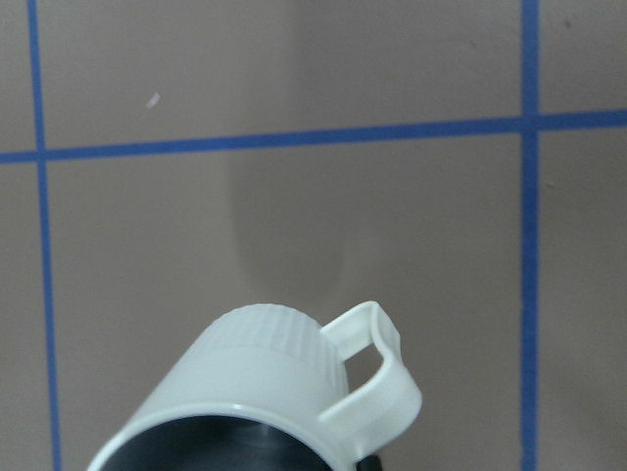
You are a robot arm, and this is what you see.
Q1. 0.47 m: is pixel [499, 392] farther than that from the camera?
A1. nope

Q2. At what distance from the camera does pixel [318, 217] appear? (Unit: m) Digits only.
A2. 0.313

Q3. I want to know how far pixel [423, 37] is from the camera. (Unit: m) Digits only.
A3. 0.289

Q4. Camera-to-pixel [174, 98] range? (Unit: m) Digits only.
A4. 0.337

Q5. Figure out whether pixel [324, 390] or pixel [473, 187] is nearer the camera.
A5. pixel [324, 390]

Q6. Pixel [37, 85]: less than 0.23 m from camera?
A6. nope

